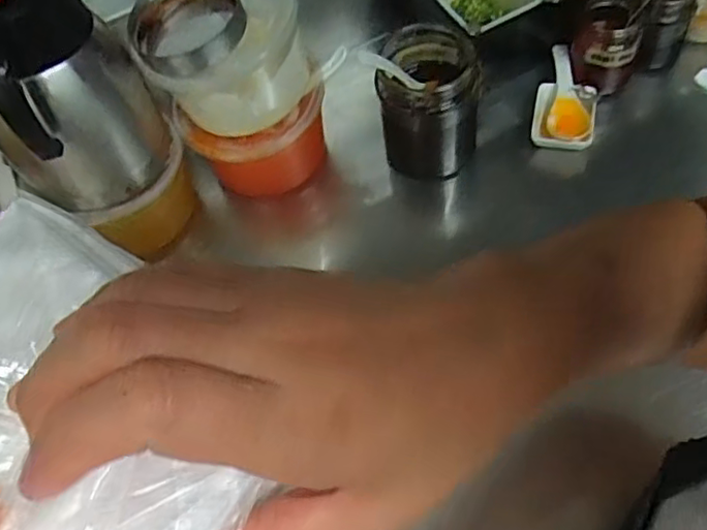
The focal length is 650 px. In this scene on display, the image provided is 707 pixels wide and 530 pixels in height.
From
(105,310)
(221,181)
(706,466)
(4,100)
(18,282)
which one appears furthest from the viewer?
(221,181)

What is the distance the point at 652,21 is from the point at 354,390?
24.59 inches

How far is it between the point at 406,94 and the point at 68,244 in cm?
41.3

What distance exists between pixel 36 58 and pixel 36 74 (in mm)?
12

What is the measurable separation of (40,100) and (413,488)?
1.492 ft

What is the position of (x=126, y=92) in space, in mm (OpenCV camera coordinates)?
(-192, -146, 566)

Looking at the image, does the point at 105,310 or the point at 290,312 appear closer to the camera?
the point at 105,310

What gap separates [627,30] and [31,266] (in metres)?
0.597

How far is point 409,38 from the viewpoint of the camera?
0.624 metres

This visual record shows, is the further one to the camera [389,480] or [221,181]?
[221,181]

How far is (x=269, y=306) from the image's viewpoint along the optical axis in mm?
182

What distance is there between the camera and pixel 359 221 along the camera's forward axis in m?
0.740

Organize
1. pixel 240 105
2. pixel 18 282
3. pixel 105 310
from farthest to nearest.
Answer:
pixel 240 105 > pixel 18 282 > pixel 105 310

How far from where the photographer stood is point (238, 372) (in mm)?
166

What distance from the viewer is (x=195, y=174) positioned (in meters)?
0.680

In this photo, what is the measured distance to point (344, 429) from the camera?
0.167 meters

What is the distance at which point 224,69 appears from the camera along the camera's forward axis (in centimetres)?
55.7

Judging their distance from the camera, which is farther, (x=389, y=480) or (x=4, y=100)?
(x=4, y=100)

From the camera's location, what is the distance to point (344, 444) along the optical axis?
167mm

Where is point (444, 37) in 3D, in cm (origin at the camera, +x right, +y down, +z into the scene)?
(8.8, -21.7, 62.0)

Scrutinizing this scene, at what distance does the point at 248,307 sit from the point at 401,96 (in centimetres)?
43.8

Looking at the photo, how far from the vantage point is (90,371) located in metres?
0.156

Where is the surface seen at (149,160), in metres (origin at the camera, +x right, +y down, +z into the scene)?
(-0.188, -0.096, 0.614)
